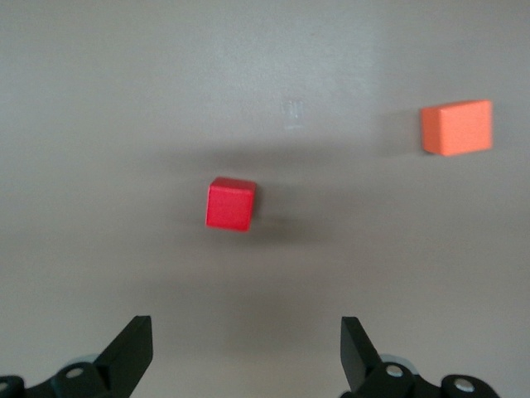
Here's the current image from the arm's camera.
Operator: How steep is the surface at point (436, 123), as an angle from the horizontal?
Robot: Approx. 85°.
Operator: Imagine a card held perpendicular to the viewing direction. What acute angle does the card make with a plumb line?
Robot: Approx. 74°.
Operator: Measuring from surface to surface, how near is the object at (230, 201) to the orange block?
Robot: Approx. 8 inches.
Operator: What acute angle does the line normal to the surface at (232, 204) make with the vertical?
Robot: Approx. 4°.
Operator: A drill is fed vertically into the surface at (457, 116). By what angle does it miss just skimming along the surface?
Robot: Approx. 88°.
